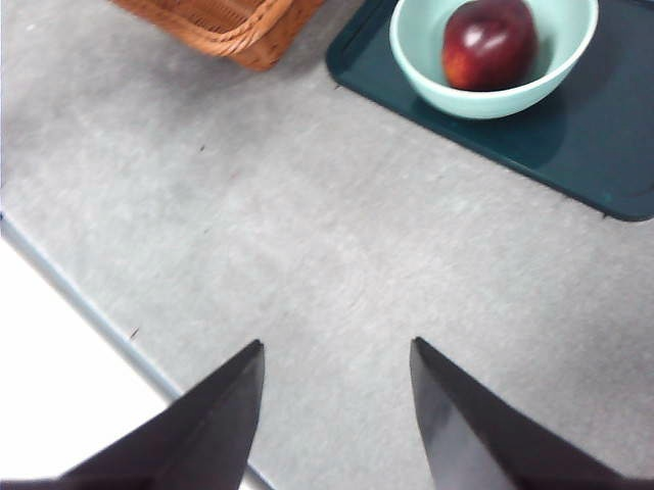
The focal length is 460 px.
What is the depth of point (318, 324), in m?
0.306
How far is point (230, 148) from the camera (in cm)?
37.7
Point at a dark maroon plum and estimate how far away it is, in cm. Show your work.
Pixel: (488, 42)
Edge pixels: (442, 45), (538, 45)
Size in pixels = 538 − 442 = 96 px
Physical size ≈ 5.8 cm
Depth = focal length × physical size ÷ size in pixels = 460 × 5.8 ÷ 96 = 27.8 cm
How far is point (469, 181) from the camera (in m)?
0.314
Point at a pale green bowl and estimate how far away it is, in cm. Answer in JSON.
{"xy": [491, 96], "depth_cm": 26.8}
